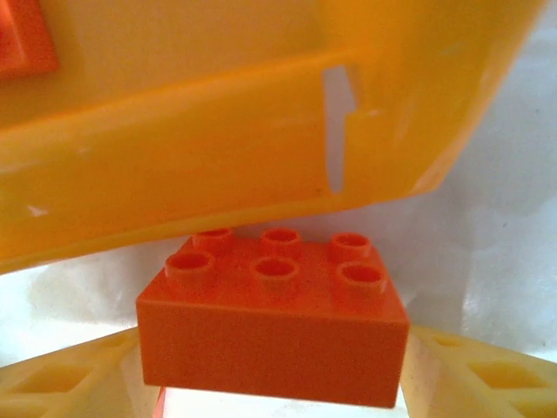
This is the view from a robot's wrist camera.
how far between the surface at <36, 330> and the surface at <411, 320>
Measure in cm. 11 cm
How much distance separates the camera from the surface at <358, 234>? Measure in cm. It's roughly 8 cm from the lens.
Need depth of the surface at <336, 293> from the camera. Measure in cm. 6 cm, roughly.
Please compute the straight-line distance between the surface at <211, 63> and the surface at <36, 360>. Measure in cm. Looks like 7 cm.
